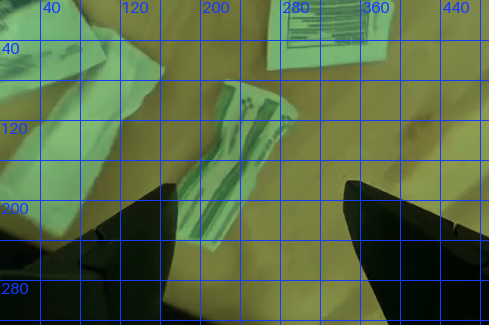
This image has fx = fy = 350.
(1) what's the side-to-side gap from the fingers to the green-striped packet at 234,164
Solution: left by 0.6 cm
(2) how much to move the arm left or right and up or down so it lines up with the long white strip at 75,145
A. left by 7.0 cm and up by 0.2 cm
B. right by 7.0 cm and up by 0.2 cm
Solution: A.
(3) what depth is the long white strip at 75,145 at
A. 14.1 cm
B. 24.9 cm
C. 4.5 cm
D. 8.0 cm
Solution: A.
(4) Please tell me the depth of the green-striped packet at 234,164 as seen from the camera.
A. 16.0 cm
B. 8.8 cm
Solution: A.
